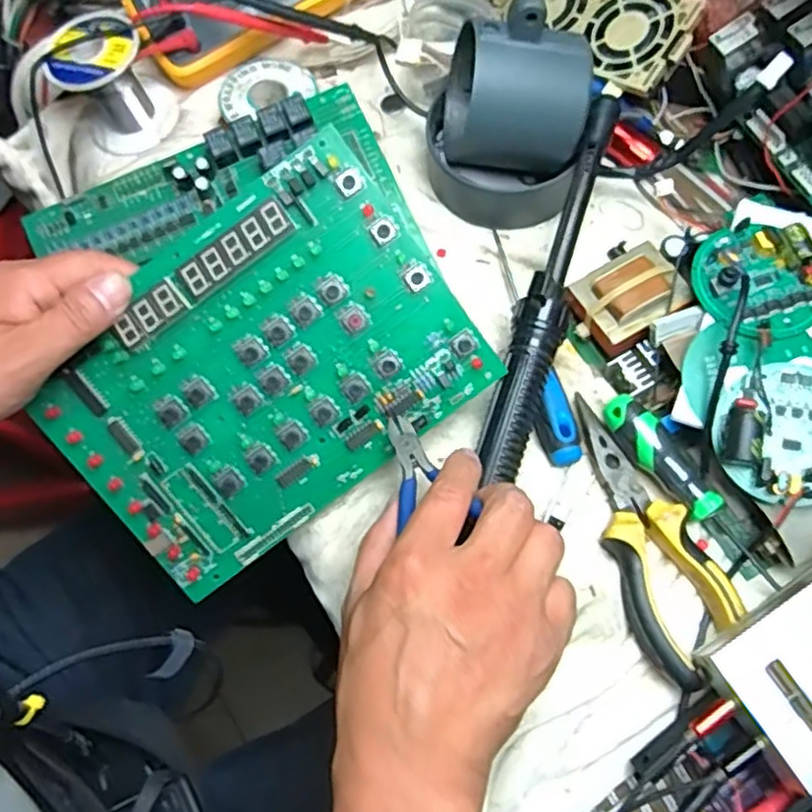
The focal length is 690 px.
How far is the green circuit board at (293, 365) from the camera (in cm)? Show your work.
Edges: (90, 486), (420, 238)
True size across the line of sight ≈ 22.0 cm
Apparent size = √((420 − 90)² + (486 − 238)²) = 413 px
Distance = focal length × true size ÷ apparent size = 690 × 22.0 ÷ 413 = 36.8 cm
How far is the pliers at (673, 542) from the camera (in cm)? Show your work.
Edges: (576, 393), (721, 627)
True size across the line of sight ≈ 14.4 cm
Apparent size = √((721 − 576)² + (627 − 393)²) = 275 px
Distance = focal length × true size ÷ apparent size = 690 × 14.4 ÷ 275 = 36.1 cm
